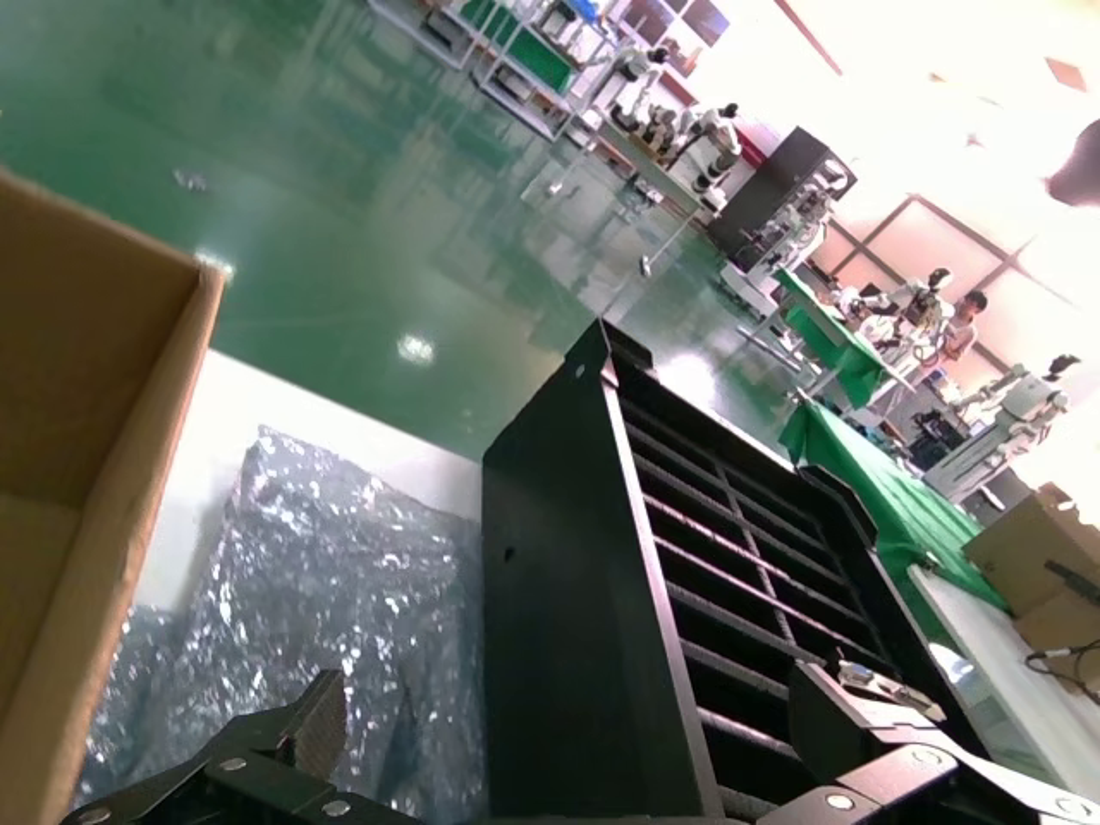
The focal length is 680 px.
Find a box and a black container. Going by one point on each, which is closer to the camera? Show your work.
Box: at (1040, 531), depth ~ 160.7 cm
Black container: at (643, 714), depth ~ 28.9 cm
Depths: 28.9 < 160.7
Closer to the camera: black container
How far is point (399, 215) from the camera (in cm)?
284.4
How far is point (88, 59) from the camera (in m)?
2.111
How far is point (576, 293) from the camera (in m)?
3.673
